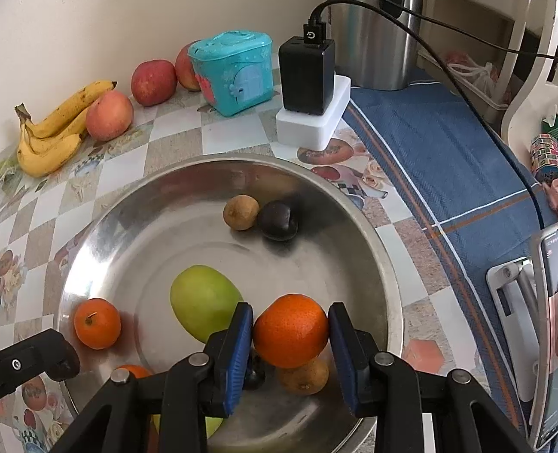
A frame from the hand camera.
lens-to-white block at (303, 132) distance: 22.7 centimeters
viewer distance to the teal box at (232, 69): 23.5 centimeters
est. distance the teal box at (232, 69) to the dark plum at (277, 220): 17.7 centimeters
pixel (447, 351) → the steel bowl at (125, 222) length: 25.5 centimeters
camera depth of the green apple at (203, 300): 13.1 centimeters
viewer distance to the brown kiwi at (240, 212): 18.0 centimeters
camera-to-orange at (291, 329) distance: 10.3 centimeters
